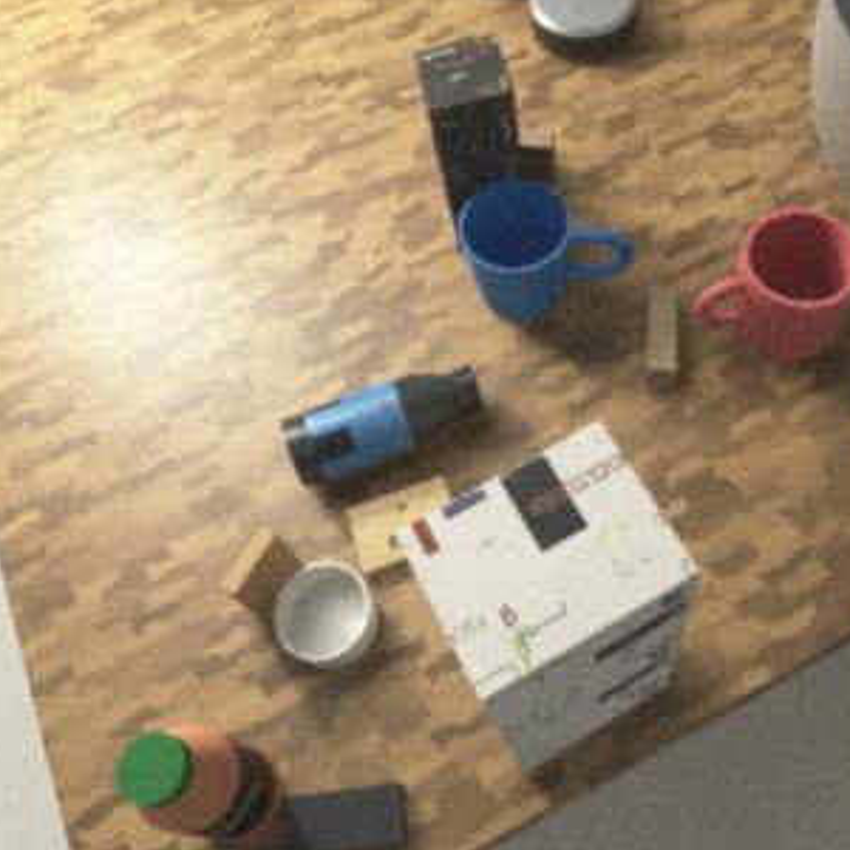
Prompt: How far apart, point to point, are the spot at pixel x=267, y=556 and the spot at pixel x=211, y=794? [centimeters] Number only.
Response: 13.0

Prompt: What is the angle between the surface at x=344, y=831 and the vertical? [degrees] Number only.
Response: 90

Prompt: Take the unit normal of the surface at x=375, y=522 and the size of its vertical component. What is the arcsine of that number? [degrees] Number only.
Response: 89

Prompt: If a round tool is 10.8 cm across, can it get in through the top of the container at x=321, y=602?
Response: no

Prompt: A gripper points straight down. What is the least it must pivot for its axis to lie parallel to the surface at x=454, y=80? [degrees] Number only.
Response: 90

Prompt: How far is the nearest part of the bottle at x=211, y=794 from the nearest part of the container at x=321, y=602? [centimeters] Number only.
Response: 5.1

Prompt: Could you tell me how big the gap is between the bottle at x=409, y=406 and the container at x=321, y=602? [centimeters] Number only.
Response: 5.2

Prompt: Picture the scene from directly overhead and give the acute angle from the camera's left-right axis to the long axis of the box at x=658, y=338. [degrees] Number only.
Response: 83

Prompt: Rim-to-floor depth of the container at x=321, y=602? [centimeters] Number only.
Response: 2.4

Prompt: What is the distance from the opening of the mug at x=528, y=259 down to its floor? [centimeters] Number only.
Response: 7.1

